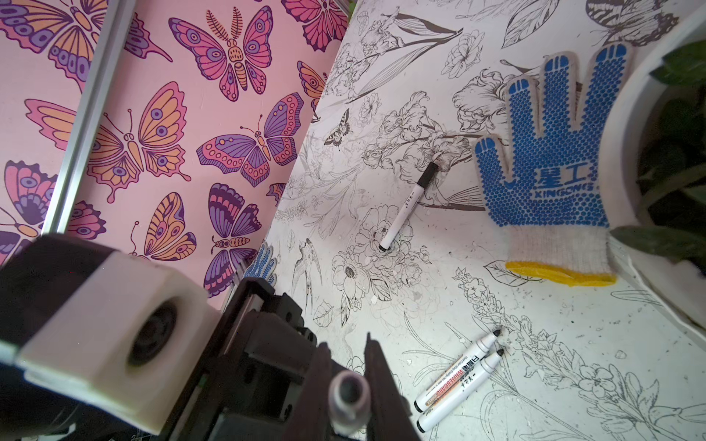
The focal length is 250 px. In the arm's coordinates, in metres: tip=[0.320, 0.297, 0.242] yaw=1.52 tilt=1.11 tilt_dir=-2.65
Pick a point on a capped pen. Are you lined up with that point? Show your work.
Capped pen: at (407, 210)
Where the gripper would land if lowered vertically: (512, 339)
Gap right in the picture ≈ -0.091 m
Gap up in the picture ≈ 0.154 m
Picture right, in the arm's axes = (cos(yaw), sin(yaw)) = (cos(1.52), sin(1.52)) = (0.051, 0.999)
Picture up, in the arm's axes = (-sin(yaw), cos(yaw)) = (-0.999, 0.051)
Move = gap right × picture right + gap up × picture up = -0.091 × (0.051, 0.999) + 0.154 × (-0.999, 0.051) = (-0.158, -0.083) m
Goal = tip + move = (0.320, 0.297) + (-0.158, -0.083) = (0.162, 0.214) m
Distance to move = √((-0.158)² + (-0.083)²) = 0.178 m
Lined up (within 0.02 m)? 0.178 ≥ 0.02, so no
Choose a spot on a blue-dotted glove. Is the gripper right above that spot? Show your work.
Blue-dotted glove: at (546, 153)
Where the gripper would land if lowered vertically: (512, 339)
Gap right in the picture ≈ 0.072 m
Gap up in the picture ≈ 0.162 m
Picture right, in the arm's axes = (cos(yaw), sin(yaw)) = (cos(1.52), sin(1.52)) = (0.051, 0.999)
Picture up, in the arm's axes = (-sin(yaw), cos(yaw)) = (-0.999, 0.051)
Move = gap right × picture right + gap up × picture up = 0.072 × (0.051, 0.999) + 0.162 × (-0.999, 0.051) = (-0.158, 0.080) m
Goal = tip + move = (0.320, 0.297) + (-0.158, 0.080) = (0.162, 0.377) m
Distance to move = √((-0.158)² + 0.080²) = 0.177 m
Lined up (within 0.02 m)? 0.177 ≥ 0.02, so no
